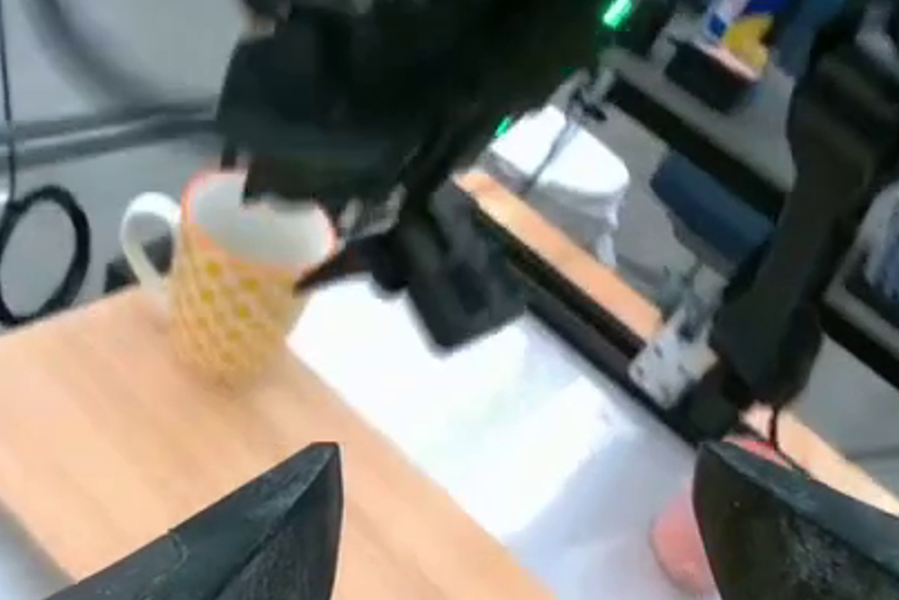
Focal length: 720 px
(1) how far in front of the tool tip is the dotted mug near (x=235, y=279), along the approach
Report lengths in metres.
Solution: Still 0.295 metres.
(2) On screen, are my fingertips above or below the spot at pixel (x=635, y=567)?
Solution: The fingertips appear above the spot at pixel (x=635, y=567) in the photo.
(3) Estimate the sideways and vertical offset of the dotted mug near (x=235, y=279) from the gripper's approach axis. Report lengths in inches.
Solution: The gripper should go 5.3 inches to the left and 1.8 inches down.
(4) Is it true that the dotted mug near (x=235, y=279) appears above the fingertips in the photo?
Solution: Yes.
